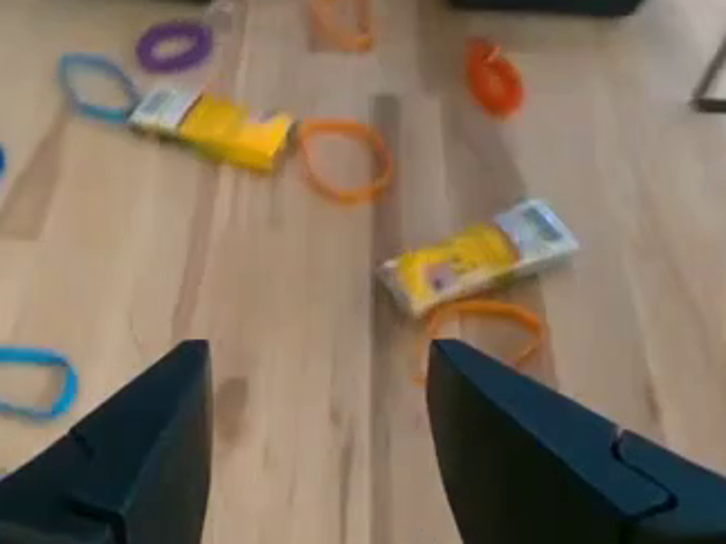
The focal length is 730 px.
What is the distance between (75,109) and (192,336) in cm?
18.8

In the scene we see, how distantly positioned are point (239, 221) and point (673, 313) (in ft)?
0.75

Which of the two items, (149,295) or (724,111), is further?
(724,111)

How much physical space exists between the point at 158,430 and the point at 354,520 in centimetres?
25.6

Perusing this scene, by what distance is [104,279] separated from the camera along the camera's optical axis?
37.1 cm

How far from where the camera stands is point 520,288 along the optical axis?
38.9 centimetres

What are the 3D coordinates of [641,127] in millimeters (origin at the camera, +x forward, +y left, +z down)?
(467, -167, -89)

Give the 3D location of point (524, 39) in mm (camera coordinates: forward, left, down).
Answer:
(511, -109, -160)

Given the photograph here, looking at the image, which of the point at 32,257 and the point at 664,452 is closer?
the point at 664,452

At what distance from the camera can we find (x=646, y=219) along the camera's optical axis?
16.64 inches

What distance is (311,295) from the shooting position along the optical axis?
0.38 m

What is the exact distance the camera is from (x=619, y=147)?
455 mm

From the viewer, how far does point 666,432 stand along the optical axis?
0.35 m

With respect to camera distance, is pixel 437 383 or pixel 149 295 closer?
pixel 437 383

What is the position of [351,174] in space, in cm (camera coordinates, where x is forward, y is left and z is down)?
(42.7, 0.8, -5.7)

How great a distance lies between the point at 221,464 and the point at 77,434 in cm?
26.1

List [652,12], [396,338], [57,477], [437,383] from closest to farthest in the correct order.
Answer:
[57,477] → [437,383] → [396,338] → [652,12]

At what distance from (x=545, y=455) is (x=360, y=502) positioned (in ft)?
0.84

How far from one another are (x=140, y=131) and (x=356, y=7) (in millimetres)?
188

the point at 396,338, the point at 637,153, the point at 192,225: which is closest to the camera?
the point at 396,338

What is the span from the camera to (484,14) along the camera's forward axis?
0.52 meters

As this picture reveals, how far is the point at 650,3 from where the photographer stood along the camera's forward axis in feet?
1.78

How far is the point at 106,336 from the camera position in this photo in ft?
1.15
